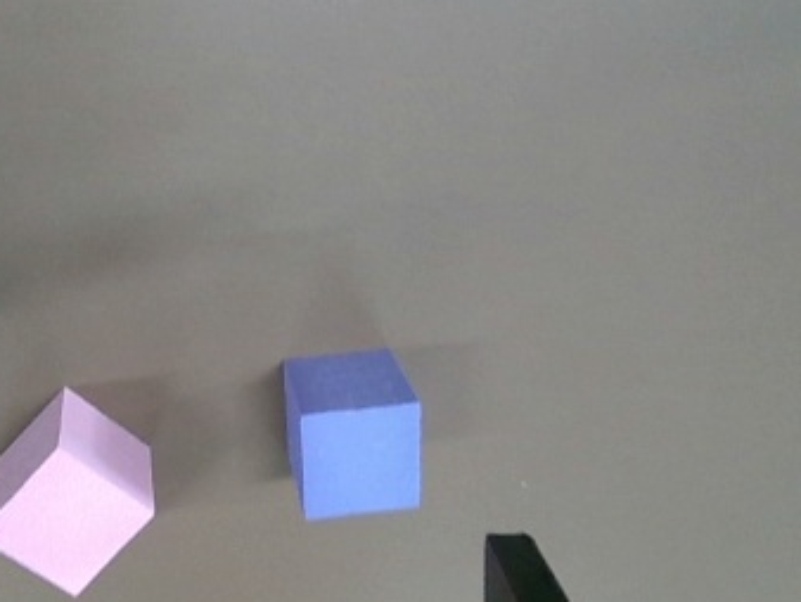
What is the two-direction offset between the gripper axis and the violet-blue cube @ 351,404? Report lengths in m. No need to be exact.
The gripper should go 0.05 metres right and 0.06 metres down.
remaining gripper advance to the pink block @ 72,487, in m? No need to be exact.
0.26 metres or so.
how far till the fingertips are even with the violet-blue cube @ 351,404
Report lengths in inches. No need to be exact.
Around 11 inches to go.
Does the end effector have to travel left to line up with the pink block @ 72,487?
yes
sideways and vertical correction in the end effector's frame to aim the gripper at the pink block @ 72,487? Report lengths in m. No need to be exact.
Aligning the claw with the pink block @ 72,487 in the tool frame takes 0.08 metres left and 0.10 metres down.
